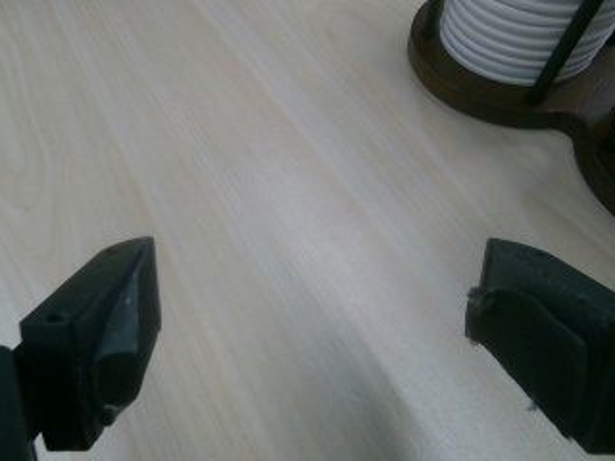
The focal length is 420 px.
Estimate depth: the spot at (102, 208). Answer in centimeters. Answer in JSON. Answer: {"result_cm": 18}
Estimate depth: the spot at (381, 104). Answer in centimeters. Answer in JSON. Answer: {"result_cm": 22}
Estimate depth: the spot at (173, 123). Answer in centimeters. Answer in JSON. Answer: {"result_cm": 21}
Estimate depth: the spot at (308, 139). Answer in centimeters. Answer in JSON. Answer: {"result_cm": 20}
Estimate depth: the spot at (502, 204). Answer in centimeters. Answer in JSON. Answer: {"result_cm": 19}
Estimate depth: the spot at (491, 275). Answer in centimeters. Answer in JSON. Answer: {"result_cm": 9}
